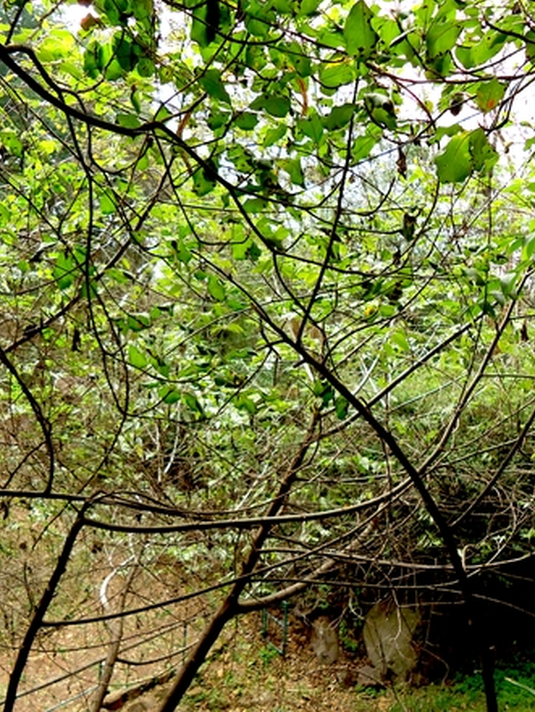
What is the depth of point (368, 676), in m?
4.676
